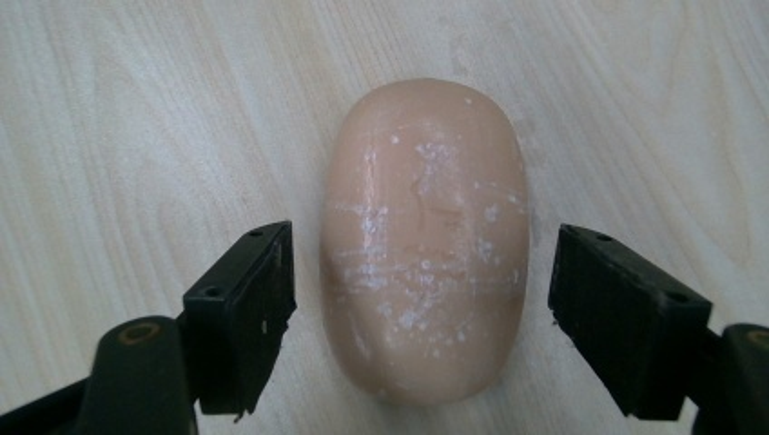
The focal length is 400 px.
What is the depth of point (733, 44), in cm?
13.3
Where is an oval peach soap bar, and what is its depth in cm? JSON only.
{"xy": [425, 229], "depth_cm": 10.1}
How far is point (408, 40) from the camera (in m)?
0.13
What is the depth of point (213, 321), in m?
0.06
